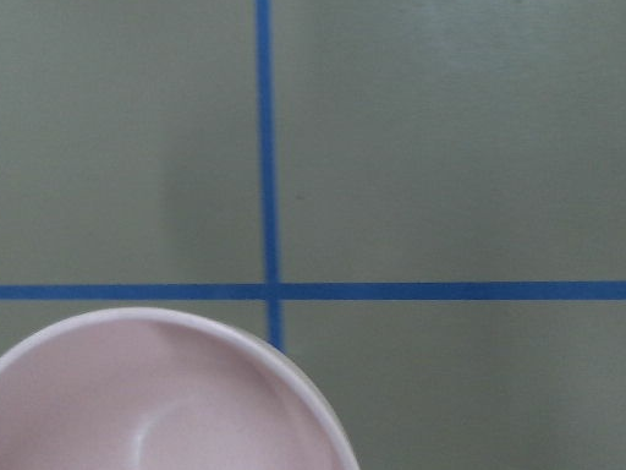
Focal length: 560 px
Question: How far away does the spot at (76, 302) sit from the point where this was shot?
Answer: approximately 15.2 inches

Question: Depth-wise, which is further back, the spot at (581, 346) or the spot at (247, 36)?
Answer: the spot at (247, 36)

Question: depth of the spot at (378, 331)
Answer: approximately 13.2 inches

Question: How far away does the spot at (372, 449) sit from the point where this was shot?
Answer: approximately 13.2 inches

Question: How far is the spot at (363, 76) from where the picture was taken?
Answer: approximately 13.4 inches

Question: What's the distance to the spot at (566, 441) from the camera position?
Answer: approximately 12.2 inches

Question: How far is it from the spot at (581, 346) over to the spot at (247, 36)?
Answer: approximately 10.7 inches

